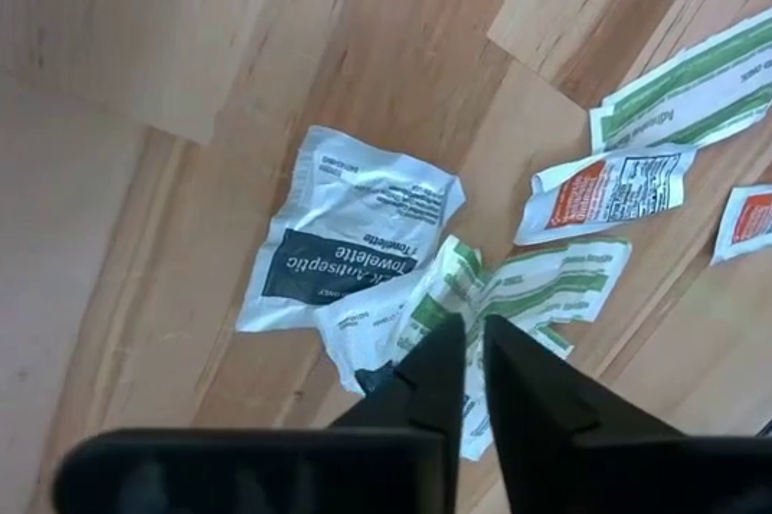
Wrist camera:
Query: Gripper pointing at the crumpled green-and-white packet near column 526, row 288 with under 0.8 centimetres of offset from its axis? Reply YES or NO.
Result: NO
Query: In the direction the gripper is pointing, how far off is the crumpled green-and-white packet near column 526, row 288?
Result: 4.3 centimetres
